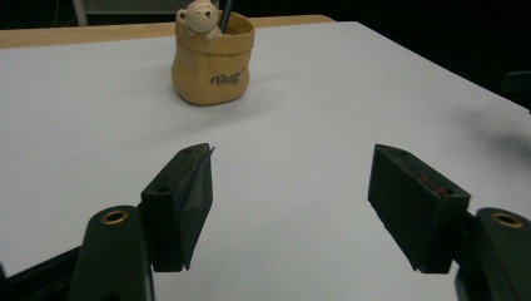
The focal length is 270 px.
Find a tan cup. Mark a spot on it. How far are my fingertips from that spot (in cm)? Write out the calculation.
Where the fingertips would meet: pixel (288, 168), depth ≈ 11.4 cm
Tan cup: pixel (211, 62), depth ≈ 26.1 cm
Forward = object depth - fingertip depth = 26.1 - 11.4 = 14.7 cm
Right of the fingertips ≈ -6.2 cm
Down from the fingertips ≈ -9.3 cm
Total distance = √(forward² + right² + down²) = √(14.7² + (-6.2)² + (-9.3)²) = 18.5 cm
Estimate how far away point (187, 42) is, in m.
0.252
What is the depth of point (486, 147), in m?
0.352
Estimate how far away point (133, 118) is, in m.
0.259
